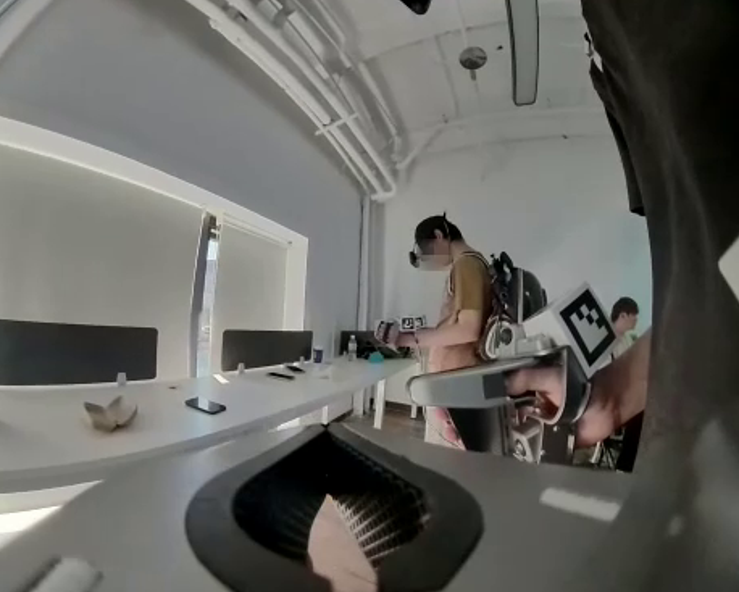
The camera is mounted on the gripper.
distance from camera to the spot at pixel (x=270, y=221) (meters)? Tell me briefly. Approximately 1.59 metres.
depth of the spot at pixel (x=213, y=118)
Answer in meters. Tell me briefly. 1.13 metres from the camera.
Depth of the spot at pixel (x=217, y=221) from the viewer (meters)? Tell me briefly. 1.34 metres, roughly.
